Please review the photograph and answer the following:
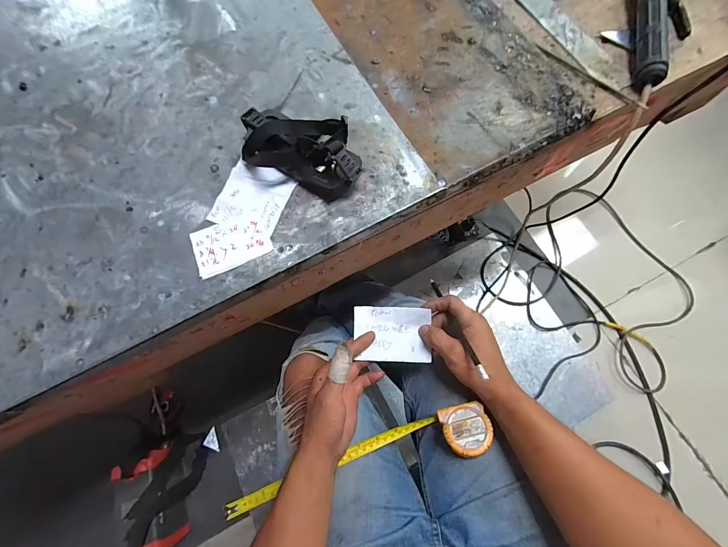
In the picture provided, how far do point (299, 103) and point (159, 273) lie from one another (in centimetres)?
24.5

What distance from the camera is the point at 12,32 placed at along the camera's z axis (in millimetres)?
429

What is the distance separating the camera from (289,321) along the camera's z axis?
1159mm

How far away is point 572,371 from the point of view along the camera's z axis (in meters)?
0.920

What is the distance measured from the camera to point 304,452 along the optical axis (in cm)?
36.5

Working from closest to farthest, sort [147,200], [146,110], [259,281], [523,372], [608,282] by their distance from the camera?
[259,281] → [147,200] → [146,110] → [523,372] → [608,282]

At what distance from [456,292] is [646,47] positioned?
0.691 metres

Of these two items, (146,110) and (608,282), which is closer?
(146,110)

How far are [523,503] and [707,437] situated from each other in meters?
1.629

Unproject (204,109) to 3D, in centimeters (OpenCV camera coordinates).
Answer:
(-18.9, -19.5, 38.9)

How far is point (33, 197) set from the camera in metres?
0.359

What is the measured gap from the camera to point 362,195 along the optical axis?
0.347 metres

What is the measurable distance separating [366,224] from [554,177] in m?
0.872

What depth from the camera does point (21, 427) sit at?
14.21 inches

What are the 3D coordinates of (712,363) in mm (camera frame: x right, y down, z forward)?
(1384, 358, 1302)

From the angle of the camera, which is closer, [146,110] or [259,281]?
[259,281]

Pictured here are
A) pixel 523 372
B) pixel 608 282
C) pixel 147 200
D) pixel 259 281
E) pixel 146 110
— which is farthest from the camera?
pixel 608 282

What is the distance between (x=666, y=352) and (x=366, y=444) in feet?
5.490

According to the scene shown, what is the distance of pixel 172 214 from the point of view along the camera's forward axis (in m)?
0.349

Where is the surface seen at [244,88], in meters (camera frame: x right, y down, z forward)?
(-0.144, -0.223, 0.396)

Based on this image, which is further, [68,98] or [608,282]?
[608,282]

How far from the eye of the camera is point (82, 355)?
0.308 m

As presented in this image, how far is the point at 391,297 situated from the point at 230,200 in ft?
1.173
